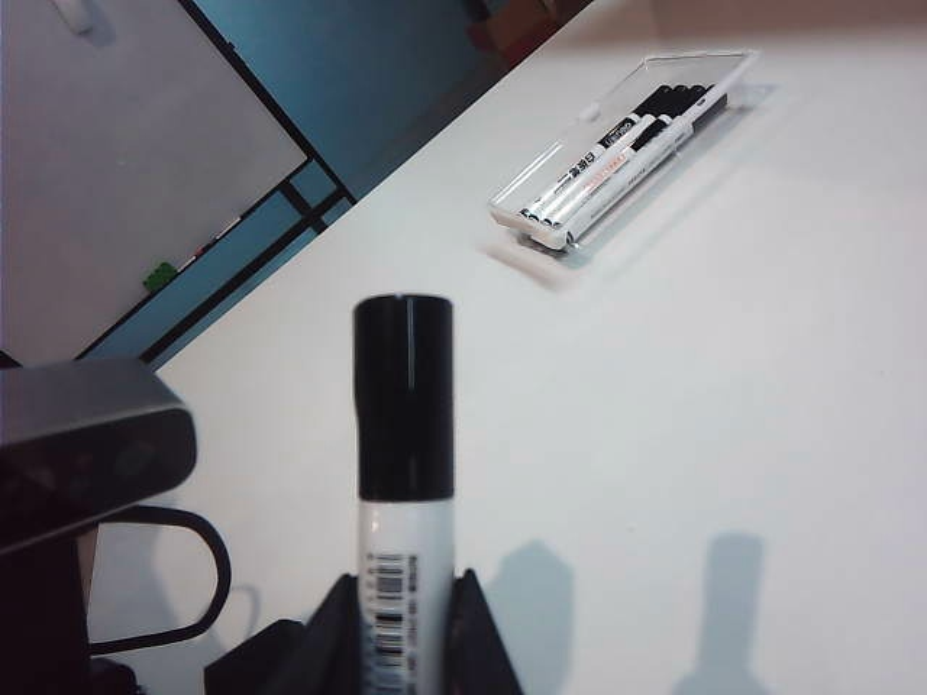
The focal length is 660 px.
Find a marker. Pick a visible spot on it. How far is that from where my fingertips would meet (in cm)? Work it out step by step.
Where the fingertips would meet: pixel (410, 601), depth ≈ 9.6 cm
Marker: pixel (403, 398), depth ≈ 9.9 cm
Ahead = object depth − fingertip depth = 9.9 − 9.6 = 0.3 cm
Right of the fingertips ≈ -0.1 cm
Down from the fingertips ≈ -2.9 cm
Straight-line distance = √(ahead² + right² + down²) = √(0.3² + (-0.1)² + (-2.9)²) = 2.9 cm
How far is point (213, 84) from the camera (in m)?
1.648
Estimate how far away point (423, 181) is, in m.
0.660
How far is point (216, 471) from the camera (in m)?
0.460
